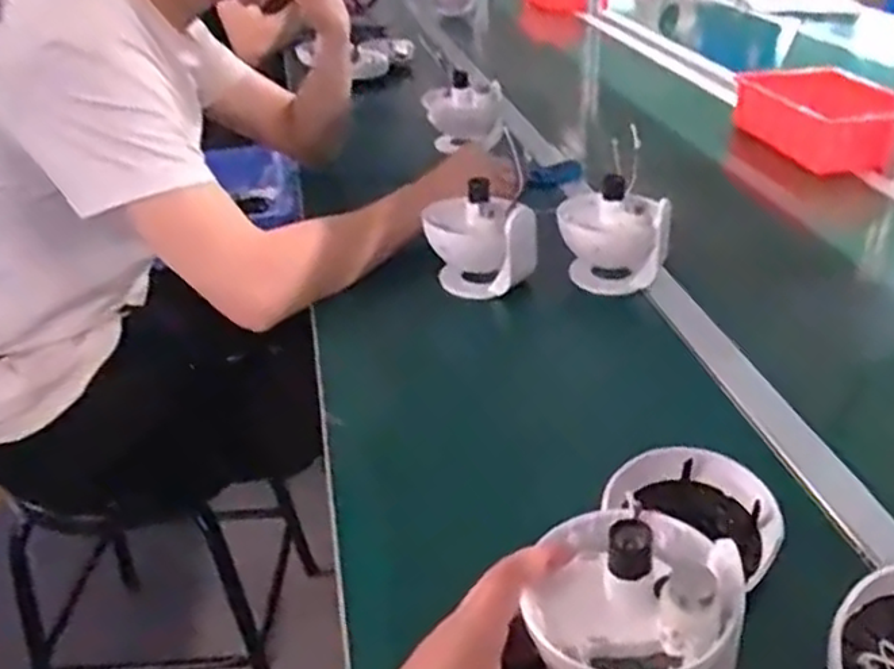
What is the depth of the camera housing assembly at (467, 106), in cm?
131.9
